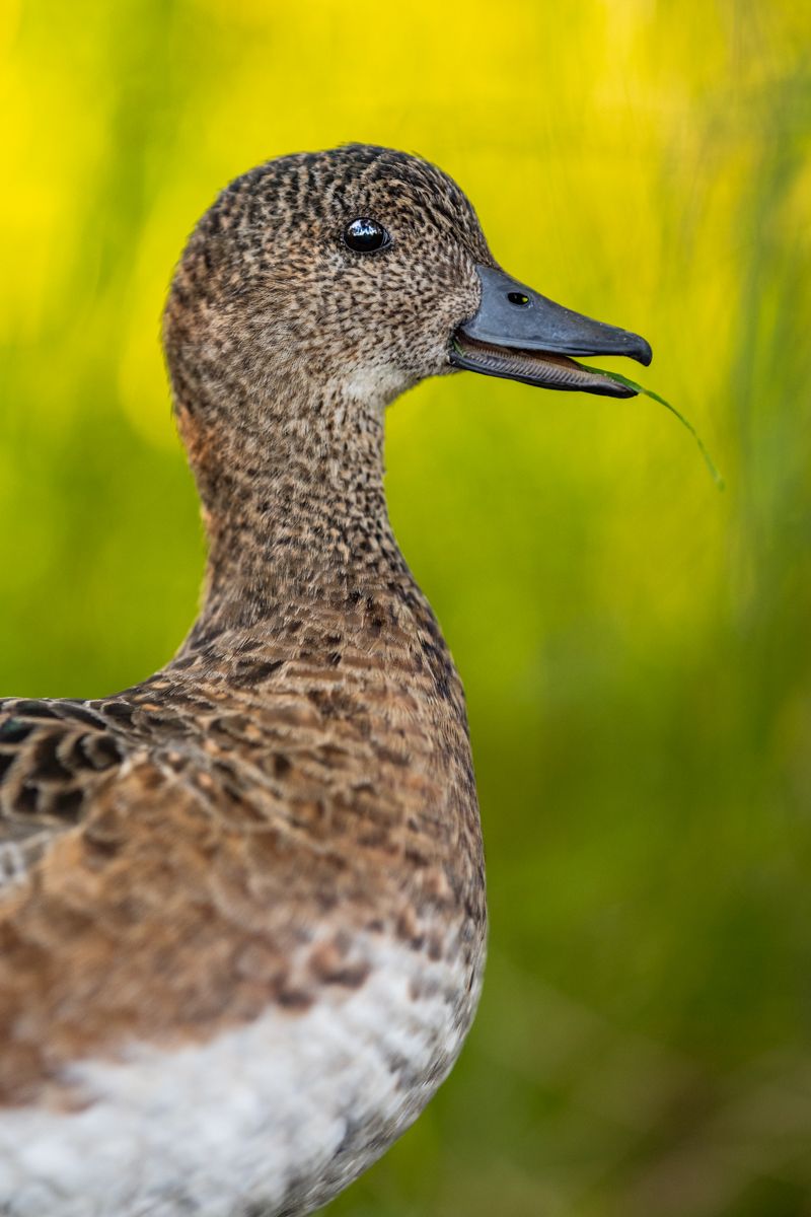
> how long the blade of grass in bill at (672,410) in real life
3.6 cm
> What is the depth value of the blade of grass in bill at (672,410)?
45.6 cm
